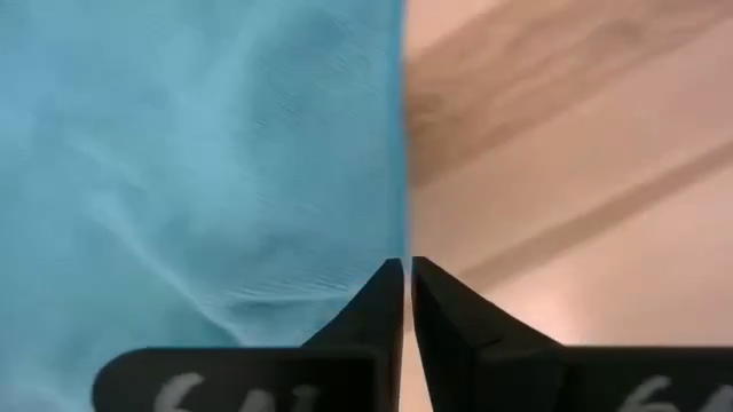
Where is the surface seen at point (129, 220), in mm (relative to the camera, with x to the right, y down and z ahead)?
(-106, 5, 162)

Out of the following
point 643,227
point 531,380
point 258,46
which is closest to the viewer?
point 531,380

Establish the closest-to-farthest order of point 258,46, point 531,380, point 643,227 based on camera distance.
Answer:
1. point 531,380
2. point 258,46
3. point 643,227

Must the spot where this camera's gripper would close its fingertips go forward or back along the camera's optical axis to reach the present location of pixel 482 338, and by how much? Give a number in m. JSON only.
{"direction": "back", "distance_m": 0.049}

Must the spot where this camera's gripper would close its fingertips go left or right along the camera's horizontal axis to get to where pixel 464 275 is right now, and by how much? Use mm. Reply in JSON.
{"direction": "right", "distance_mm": 33}

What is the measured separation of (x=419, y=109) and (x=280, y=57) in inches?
2.18

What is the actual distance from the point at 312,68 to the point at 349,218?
0.200 feet

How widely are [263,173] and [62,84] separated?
82mm

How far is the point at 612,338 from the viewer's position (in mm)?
179

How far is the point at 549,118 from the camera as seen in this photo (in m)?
0.143

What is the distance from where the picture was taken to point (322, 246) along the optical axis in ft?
0.530

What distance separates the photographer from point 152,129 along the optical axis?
0.147m

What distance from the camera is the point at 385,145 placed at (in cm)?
14.7

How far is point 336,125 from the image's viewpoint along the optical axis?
144mm

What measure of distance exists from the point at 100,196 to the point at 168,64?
0.067 m

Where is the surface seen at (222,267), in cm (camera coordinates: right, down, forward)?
(-6.6, 2.6, 16.6)

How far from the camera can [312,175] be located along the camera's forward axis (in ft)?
0.497

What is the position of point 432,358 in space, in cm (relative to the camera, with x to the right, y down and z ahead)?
(1.4, 3.3, 8.2)

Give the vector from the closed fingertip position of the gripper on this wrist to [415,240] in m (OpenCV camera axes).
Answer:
(0.010, -0.005, 0.054)

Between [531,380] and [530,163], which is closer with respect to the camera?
[531,380]

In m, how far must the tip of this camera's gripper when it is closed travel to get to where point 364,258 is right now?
0.055

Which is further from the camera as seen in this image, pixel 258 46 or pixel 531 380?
pixel 258 46

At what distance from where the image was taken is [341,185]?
0.501ft

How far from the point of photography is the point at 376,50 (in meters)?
0.135

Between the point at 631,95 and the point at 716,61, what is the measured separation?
29 mm

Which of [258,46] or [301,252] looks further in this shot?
[301,252]
